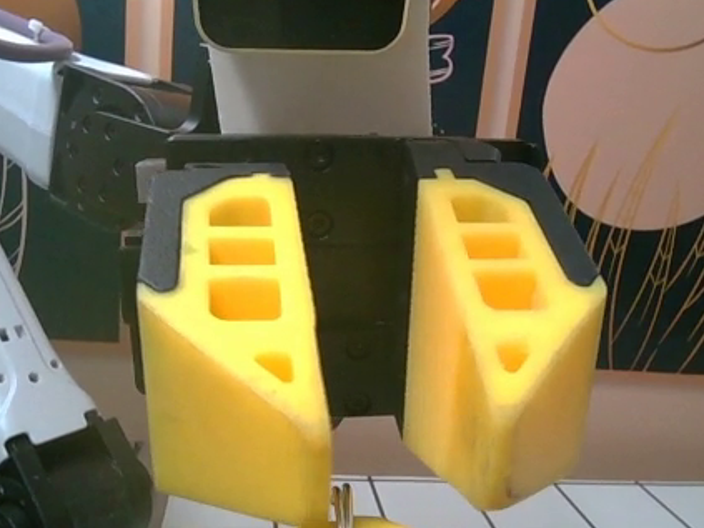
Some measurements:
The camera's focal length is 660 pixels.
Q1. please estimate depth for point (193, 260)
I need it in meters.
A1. 0.101 m

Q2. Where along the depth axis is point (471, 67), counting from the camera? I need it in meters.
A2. 0.676 m

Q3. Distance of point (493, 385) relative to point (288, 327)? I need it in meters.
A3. 0.029 m

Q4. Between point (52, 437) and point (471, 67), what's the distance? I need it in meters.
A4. 0.522 m

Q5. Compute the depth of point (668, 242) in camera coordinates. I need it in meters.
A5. 0.740 m

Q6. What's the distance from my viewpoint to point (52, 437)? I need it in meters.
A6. 0.345 m

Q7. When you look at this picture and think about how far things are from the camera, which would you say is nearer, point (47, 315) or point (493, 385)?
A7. point (493, 385)

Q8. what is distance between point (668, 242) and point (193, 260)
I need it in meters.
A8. 0.741 m

